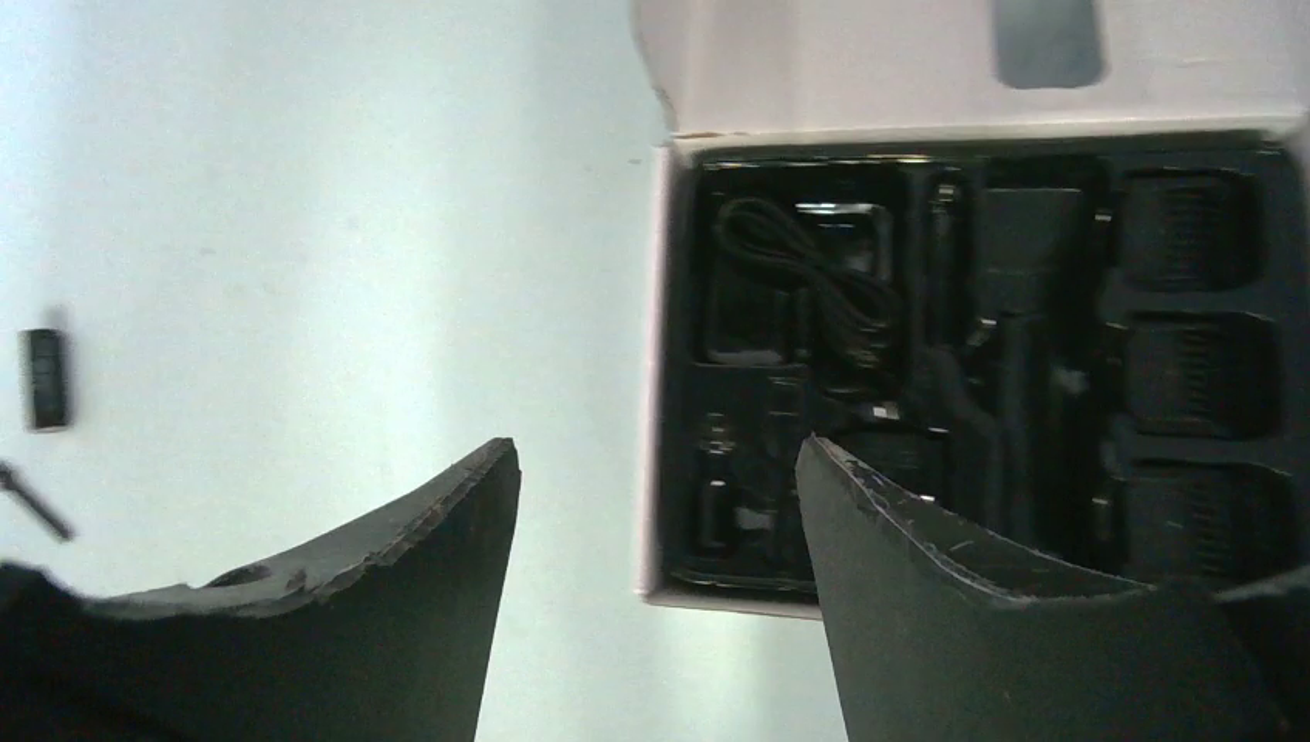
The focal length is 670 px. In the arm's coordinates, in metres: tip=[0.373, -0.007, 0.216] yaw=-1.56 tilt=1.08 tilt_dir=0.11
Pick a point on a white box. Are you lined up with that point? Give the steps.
White box: pixel (776, 70)
Going straight down, the gripper lands at: (723, 475)
Error right in the picture ≈ 0.029 m
Error up in the picture ≈ 0.189 m
Picture right, in the arm's axes = (cos(yaw), sin(yaw)) = (cos(-1.56), sin(-1.56)) = (0.011, -1.000)
Picture up, in the arm's axes = (-sin(yaw), cos(yaw)) = (1.000, 0.011)
Move = error right × picture right + error up × picture up = 0.029 × (0.011, -1.000) + 0.189 × (1.000, 0.011) = (0.189, -0.027) m
Goal = tip + move = (0.373, -0.007) + (0.189, -0.027) = (0.562, -0.034) m
Distance to move = √(0.189² + (-0.027)²) = 0.191 m
Lined up (within 0.02 m)? 0.191 ≥ 0.02, so no
